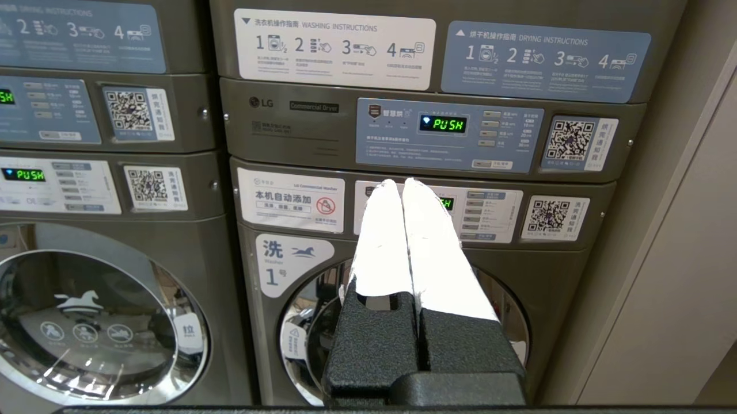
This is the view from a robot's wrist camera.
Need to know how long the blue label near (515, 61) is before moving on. Looks like 28.5 cm.
